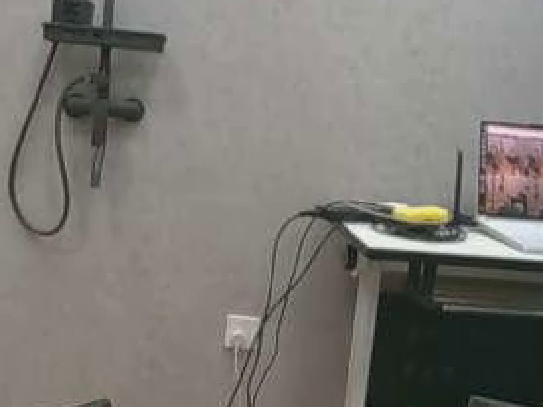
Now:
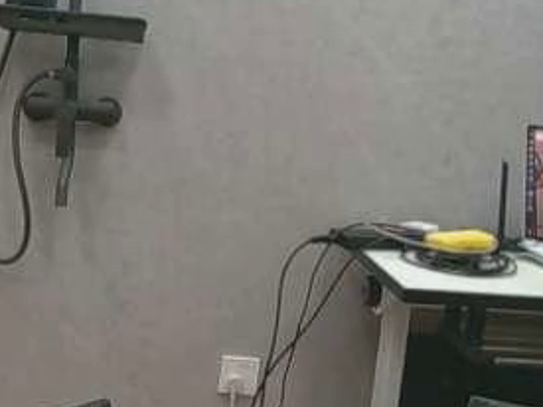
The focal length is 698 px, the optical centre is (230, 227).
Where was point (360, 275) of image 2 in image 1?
[340, 244]
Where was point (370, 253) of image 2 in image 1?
[347, 225]
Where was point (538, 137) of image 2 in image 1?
[489, 130]
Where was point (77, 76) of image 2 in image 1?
[109, 80]
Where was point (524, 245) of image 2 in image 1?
[476, 220]
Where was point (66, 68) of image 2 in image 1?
[99, 73]
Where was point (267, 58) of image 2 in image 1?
[265, 65]
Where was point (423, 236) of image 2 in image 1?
[391, 210]
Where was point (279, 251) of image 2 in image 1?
[275, 227]
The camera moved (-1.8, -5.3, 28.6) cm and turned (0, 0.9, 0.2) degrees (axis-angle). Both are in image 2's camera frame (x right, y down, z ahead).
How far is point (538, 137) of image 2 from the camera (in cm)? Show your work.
In image 1: (489, 130)
Lens distortion: small
With the camera's turn undone = (489, 130) rotated by (0, -0.9, -0.2) degrees = (476, 130)
Disparity in x = 476 - 538 = -62 px
Pixels from centre = 476 - 230 = 246 px
Depth = (focal length * move right - pixels from centre * move ahead) / disparity = (698 * (-1.8) - 246 * 28.6) / (-62) = (-1256.4 - 7035.6) / (-62) = -8292 / (-62) = 133.7 cm
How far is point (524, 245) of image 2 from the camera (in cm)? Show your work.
In image 1: (476, 220)
Lens distortion: small
With the camera's turn undone = (476, 220) rotated by (0, -0.9, -0.2) degrees = (464, 219)
Disparity in x = 464 - 524 = -60 px
Pixels from centre = 464 - 230 = 234 px
Depth = (focal length * move right - pixels from centre * move ahead) / disparity = (698 * (-1.8) - 234 * 28.6) / (-60) = (-1256.4 - 6692.4) / (-60) = -7948.8 / (-60) = 132.5 cm
